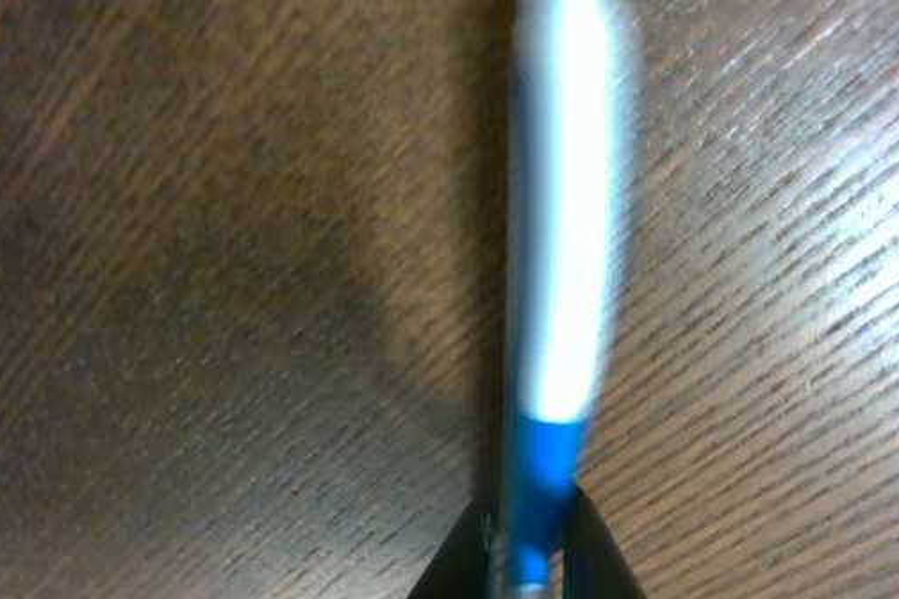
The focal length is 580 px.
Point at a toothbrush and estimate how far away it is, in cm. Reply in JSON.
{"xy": [573, 91], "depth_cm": 6.3}
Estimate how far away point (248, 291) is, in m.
0.077
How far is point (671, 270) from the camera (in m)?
0.077
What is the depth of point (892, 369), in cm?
8.4
